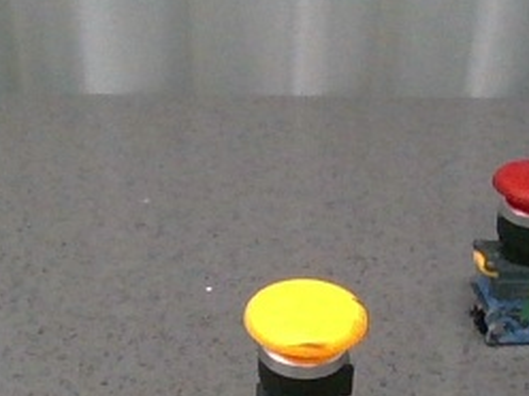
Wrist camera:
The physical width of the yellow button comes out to 1.5 in.
